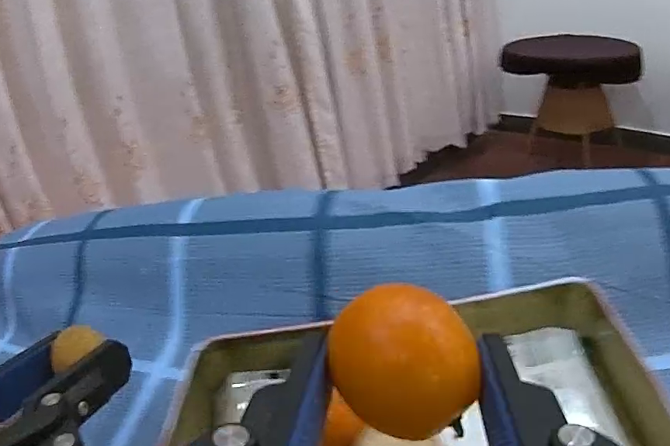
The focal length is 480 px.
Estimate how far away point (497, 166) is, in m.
2.104
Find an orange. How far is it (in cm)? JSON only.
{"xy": [403, 356], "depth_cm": 10.3}
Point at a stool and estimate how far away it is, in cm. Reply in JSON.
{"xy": [575, 62], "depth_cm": 168.4}
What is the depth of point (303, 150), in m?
1.444
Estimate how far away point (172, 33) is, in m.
1.038
